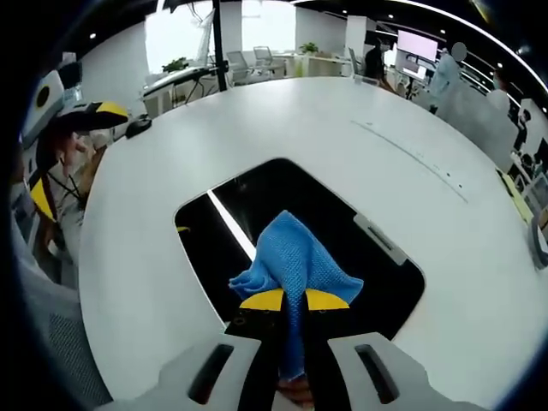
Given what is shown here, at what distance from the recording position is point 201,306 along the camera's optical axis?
0.123 metres

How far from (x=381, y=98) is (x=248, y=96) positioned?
0.495m

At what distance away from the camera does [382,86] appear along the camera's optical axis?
150.4cm

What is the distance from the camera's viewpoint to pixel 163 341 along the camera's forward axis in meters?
0.097

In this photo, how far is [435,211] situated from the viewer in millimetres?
185

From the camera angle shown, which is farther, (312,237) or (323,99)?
(323,99)

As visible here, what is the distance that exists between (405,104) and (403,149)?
482 millimetres

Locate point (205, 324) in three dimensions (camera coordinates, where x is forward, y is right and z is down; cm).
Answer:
(11.4, -6.3, 9.2)

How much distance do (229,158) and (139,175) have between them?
17.4 cm

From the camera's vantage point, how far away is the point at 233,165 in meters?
0.234

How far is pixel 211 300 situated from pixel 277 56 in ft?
15.281

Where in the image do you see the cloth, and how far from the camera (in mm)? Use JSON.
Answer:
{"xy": [295, 257], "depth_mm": 118}

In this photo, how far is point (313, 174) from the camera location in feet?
0.725

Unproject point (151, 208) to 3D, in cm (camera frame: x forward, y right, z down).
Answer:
(18.8, -17.2, -0.1)

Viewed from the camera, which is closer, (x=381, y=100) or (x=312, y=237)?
(x=312, y=237)

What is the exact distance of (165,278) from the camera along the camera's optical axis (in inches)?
5.30

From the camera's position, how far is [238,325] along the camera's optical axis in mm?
68

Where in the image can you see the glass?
[223,248]

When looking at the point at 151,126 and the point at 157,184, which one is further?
the point at 151,126
